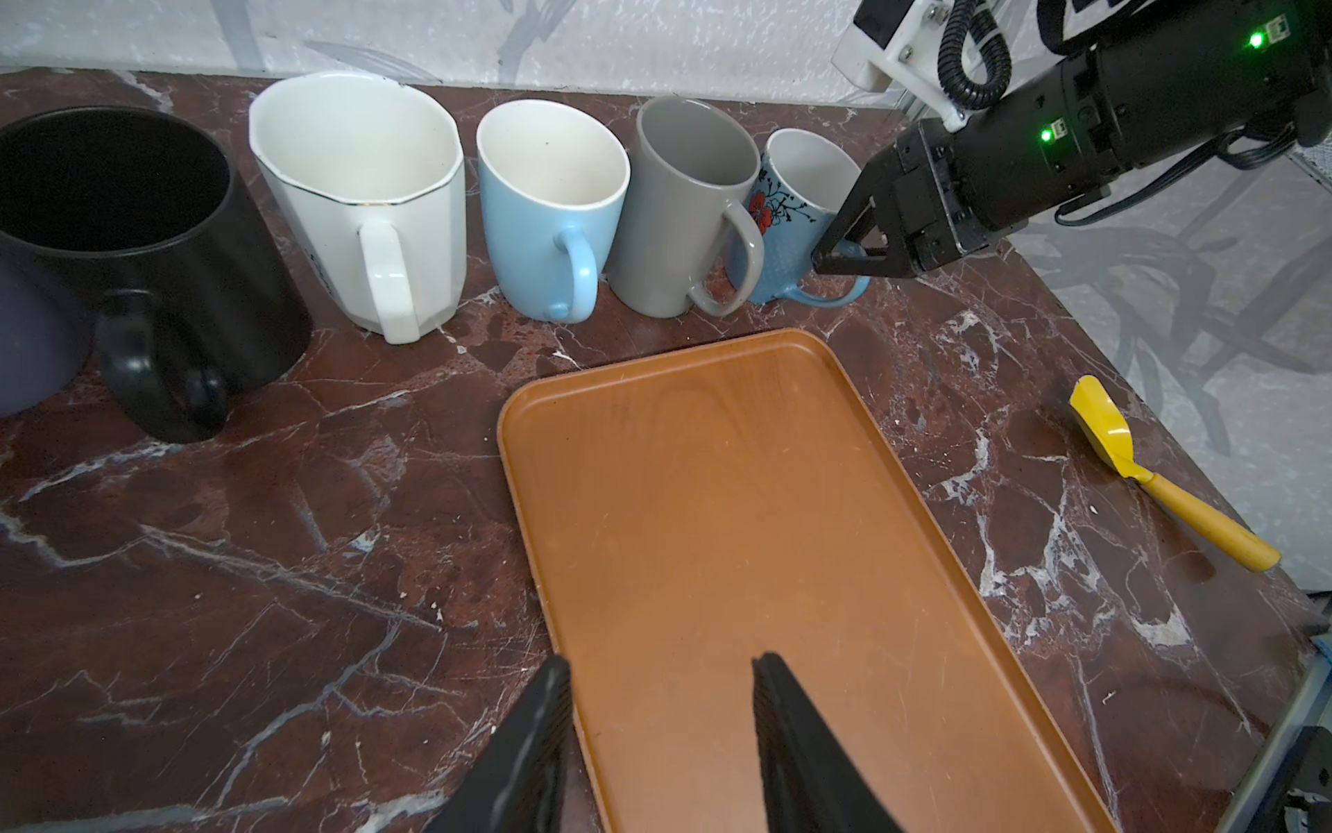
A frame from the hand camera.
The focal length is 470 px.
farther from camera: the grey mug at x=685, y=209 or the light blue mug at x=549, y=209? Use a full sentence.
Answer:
As for the grey mug at x=685, y=209 and the light blue mug at x=549, y=209, the farther away is the grey mug.
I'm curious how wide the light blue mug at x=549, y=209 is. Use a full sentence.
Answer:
Measured across, the light blue mug at x=549, y=209 comes to 3.0 inches.
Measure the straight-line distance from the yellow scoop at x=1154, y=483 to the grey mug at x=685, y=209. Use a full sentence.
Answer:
A string stretched from the yellow scoop to the grey mug at x=685, y=209 would measure 19.7 inches.
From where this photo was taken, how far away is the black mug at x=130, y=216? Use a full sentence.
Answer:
Measured from the camera, the black mug at x=130, y=216 is 8.9 inches away.
